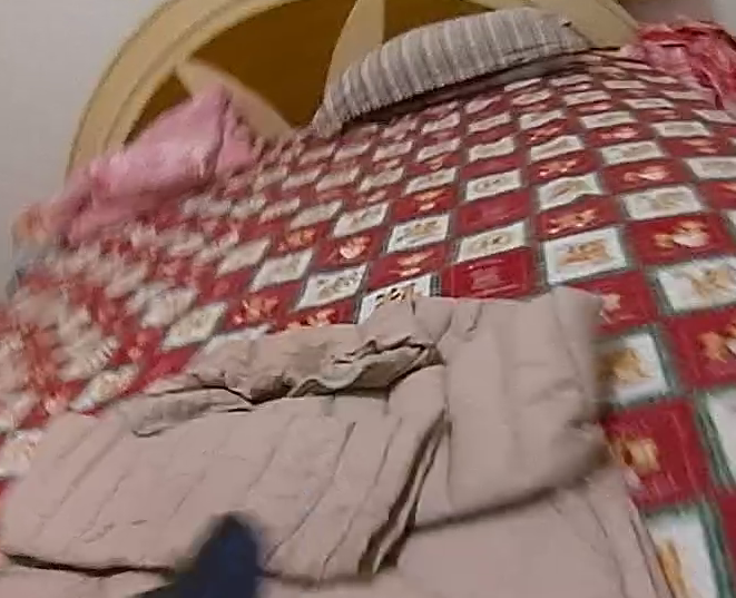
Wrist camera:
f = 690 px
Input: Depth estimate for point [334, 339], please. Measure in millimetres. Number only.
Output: 576
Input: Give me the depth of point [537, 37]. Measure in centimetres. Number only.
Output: 136.5
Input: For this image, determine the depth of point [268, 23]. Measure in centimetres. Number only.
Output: 176.5
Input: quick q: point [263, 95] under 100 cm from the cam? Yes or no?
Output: no
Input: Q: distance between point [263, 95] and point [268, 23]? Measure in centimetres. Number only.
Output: 20.3
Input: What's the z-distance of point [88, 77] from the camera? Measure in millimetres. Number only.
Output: 1959
